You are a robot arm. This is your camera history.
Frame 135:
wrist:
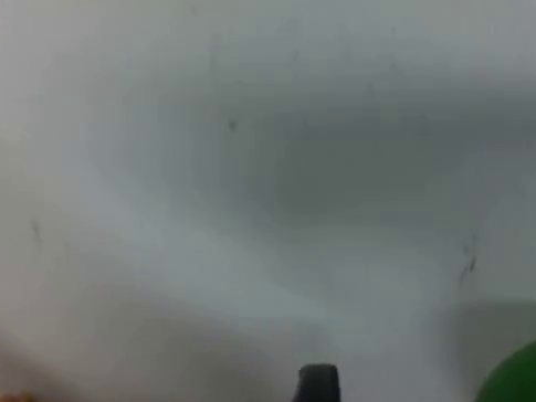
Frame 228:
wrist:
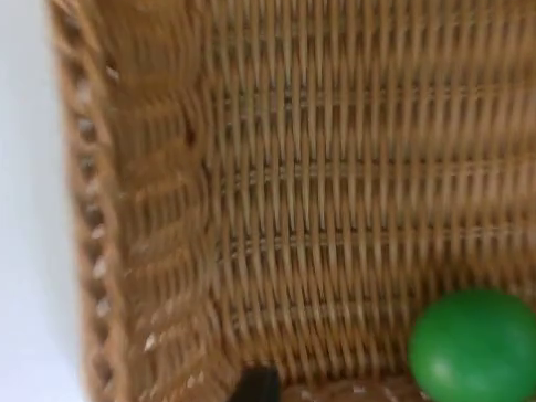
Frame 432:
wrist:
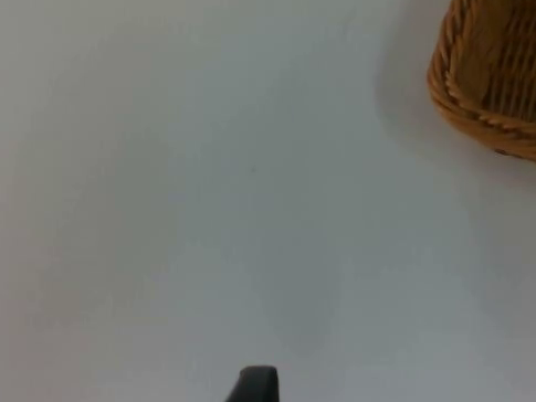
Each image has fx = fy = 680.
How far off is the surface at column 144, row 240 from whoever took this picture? Roughly 0.392 m.
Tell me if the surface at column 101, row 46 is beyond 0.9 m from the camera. nope
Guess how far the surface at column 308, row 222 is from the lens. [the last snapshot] It's roughly 0.387 m from the lens.
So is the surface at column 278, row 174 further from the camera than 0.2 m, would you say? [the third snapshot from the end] nope
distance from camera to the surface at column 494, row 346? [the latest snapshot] The depth is 0.358 m.
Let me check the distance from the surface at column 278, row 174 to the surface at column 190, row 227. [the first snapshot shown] That's roughly 0.027 m.
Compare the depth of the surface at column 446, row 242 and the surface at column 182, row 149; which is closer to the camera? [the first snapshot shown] The nearer one is the surface at column 446, row 242.
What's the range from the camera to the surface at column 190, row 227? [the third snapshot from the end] Maybe 0.166 m.
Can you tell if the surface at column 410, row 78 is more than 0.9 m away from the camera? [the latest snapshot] nope
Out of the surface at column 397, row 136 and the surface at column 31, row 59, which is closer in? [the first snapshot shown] Going with the surface at column 397, row 136.
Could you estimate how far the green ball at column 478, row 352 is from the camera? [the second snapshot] Estimated at 0.202 m.
